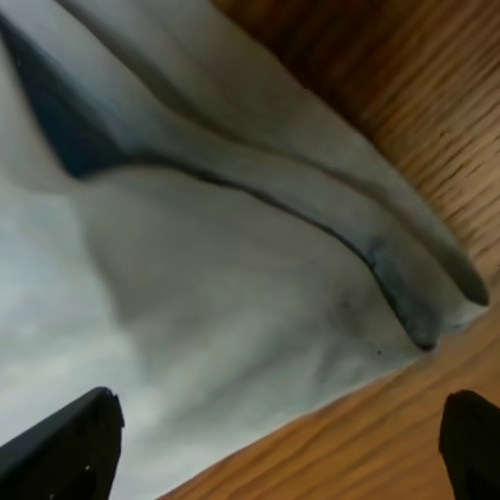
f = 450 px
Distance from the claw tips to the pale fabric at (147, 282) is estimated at 2 inches.
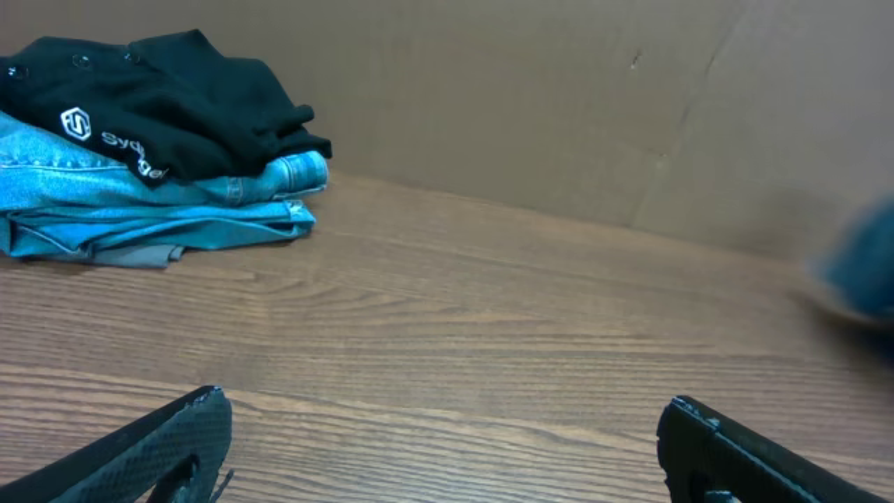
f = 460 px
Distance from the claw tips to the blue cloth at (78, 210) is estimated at 14 inches.
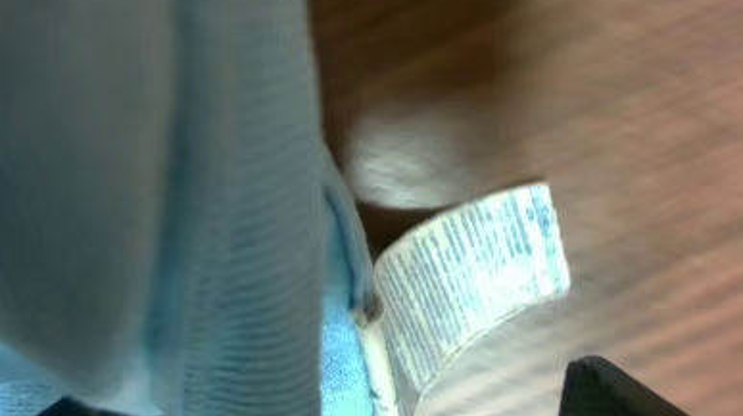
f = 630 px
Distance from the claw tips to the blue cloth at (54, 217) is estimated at 2 inches.
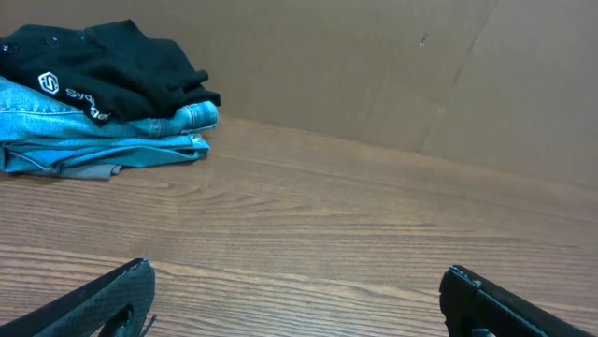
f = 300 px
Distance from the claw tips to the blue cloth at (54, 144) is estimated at 14 inches.
